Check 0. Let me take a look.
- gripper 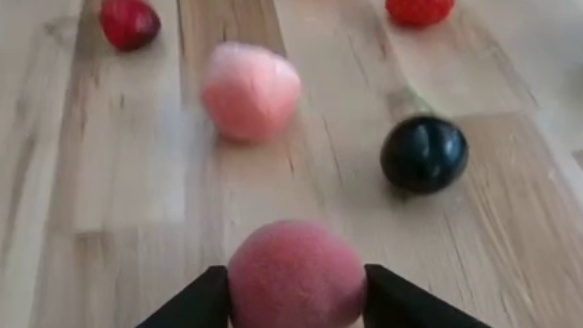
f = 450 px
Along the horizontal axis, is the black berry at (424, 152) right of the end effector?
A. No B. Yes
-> B. Yes
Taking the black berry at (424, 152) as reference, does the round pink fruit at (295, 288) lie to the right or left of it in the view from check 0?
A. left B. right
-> A. left
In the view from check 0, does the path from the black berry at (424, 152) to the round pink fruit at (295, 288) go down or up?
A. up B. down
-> B. down
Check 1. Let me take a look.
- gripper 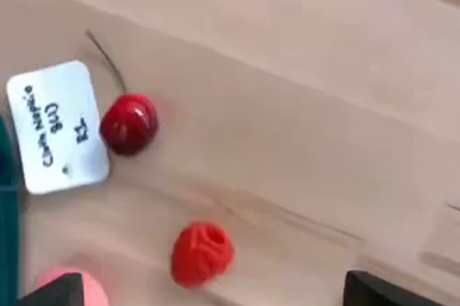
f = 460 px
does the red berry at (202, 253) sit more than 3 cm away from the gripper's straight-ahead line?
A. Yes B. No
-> B. No
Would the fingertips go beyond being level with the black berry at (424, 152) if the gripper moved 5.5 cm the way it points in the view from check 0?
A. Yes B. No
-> A. Yes
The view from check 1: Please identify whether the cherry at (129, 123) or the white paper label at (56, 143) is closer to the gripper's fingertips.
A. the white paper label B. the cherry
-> B. the cherry
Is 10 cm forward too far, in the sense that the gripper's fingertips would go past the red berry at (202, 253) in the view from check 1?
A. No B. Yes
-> B. Yes
